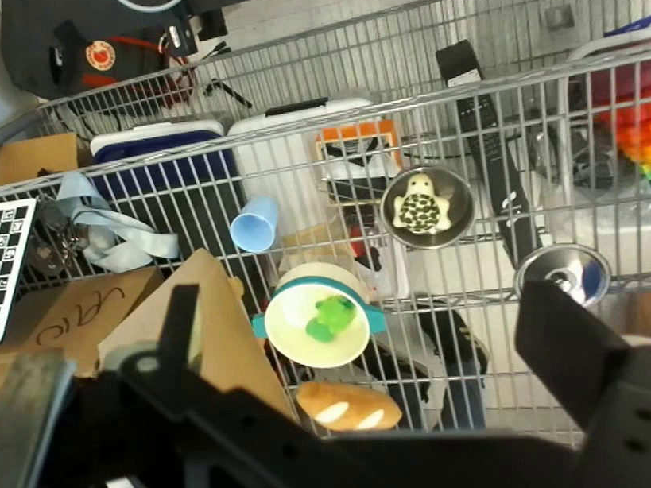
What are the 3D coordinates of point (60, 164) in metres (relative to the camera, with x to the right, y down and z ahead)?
(-0.553, -0.167, 1.162)

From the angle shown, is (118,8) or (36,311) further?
(36,311)

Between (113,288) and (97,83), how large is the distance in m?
0.762

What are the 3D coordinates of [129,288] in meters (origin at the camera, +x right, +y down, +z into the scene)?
(-0.250, 0.057, 0.722)

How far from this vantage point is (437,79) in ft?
3.973

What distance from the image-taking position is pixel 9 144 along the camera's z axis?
121.8 cm

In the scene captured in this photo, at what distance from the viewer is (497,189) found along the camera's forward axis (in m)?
1.124

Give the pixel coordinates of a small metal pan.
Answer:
[459,203]

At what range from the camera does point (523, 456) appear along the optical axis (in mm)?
95

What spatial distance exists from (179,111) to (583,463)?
138.2cm

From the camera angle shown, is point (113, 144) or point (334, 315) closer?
point (334, 315)

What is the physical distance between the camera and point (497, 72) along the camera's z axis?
117.8 cm

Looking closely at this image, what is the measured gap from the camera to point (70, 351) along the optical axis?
0.643m

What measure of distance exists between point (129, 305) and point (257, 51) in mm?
786

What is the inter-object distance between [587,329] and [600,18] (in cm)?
114.4

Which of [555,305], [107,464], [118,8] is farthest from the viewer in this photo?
[118,8]

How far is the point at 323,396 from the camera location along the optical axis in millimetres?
765

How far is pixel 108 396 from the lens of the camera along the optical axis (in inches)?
4.22
